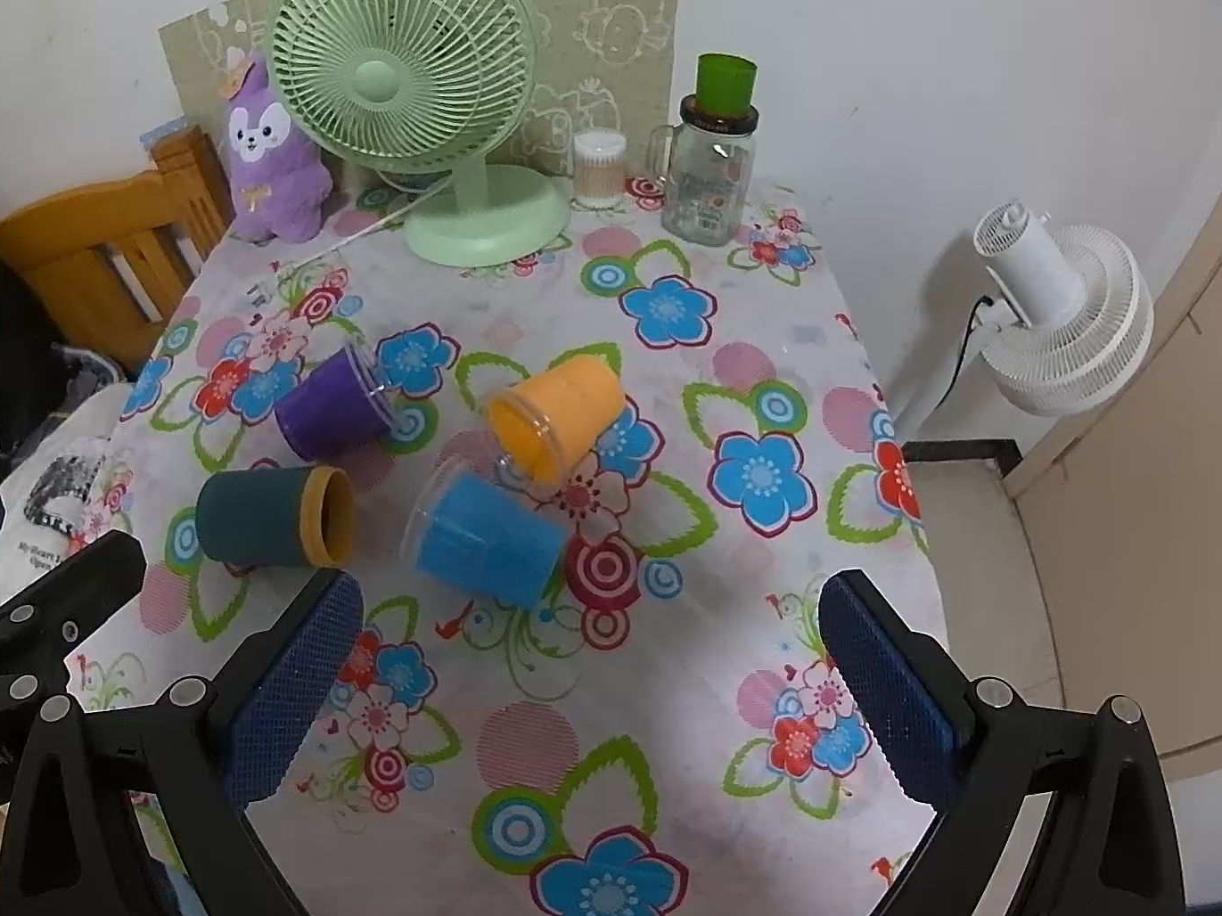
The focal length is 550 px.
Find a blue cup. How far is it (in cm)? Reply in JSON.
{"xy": [488, 539], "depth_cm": 28.6}
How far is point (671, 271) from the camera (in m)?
0.50
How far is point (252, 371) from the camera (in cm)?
43.2
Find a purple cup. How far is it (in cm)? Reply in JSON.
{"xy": [332, 405], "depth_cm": 34.3}
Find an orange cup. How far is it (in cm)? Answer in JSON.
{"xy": [560, 410], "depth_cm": 32.9}
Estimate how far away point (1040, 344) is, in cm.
52.1
